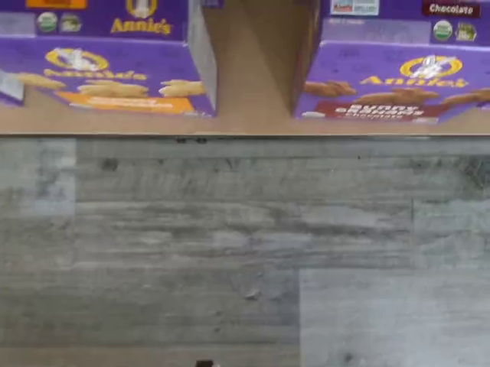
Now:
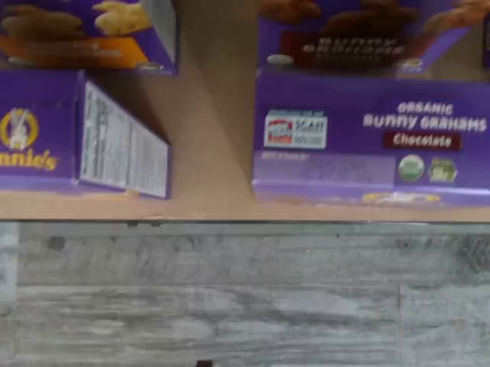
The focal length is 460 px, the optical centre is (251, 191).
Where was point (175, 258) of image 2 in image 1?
[215, 178]
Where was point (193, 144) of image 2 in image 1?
[236, 68]
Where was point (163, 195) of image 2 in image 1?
[214, 108]
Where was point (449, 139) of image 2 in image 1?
[471, 8]
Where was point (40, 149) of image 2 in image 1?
[159, 18]
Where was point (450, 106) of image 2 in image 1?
out of view
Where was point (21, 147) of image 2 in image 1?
[144, 16]
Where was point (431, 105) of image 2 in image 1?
out of view
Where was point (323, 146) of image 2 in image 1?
[376, 13]
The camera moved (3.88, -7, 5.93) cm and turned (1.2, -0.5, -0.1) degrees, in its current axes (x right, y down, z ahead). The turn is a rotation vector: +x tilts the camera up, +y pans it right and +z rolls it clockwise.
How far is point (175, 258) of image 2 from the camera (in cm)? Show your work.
Match in image 1: (215, 178)
Lens distortion: small
With the camera's turn undone = (215, 178) rotated by (-1.2, 0.5, 0.1) degrees = (219, 188)
Shift in y = 188 − 258 = -70 px
Pixels from centre = 188 − 191 = -3 px
Depth = (focal length × move down − pixels from centre × move ahead) / shift = (460 × (-7) − (-3) × 5.93) / (-70) = (-3220 − (-17.79)) / (-70) = -3202.21 / (-70) = 45.7 cm
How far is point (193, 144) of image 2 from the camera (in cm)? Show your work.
Match in image 1: (236, 68)
Lens distortion: small
With the camera's turn undone = (236, 68) rotated by (-1.2, 0.5, 0.1) degrees = (240, 78)
Shift in y = 78 − 144 = -66 px
Pixels from centre = 78 − 191 = -113 px
Depth = (focal length × move down − pixels from centre × move ahead) / shift = (460 × (-7) − (-113) × 5.93) / (-66) = (-3220 − (-670.09)) / (-66) = -2549.91 / (-66) = 38.6 cm
